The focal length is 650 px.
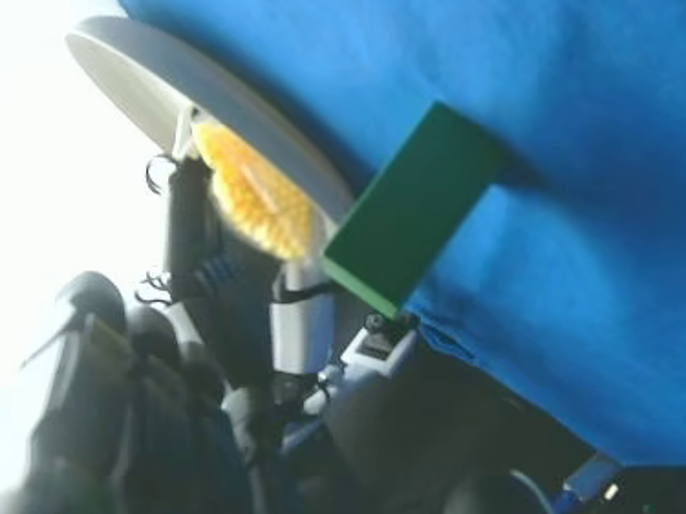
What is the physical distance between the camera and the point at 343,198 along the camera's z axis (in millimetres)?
261

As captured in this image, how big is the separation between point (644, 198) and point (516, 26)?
0.048 meters

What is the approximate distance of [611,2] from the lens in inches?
3.85

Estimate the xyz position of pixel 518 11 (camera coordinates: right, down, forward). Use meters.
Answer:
(0.031, -0.043, 0.114)

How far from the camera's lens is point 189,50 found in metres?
0.241

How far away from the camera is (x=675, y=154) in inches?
4.59

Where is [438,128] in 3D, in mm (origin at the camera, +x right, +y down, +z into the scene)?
(24, -31, 161)

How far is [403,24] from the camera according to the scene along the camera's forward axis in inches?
5.64

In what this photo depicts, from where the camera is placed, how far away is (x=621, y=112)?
4.62 inches

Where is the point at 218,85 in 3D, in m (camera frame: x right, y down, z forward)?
(-0.044, -0.061, 0.235)

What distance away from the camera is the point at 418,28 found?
0.463 ft

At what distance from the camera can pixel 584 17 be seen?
0.341 feet

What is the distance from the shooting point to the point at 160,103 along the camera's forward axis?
1.211 ft
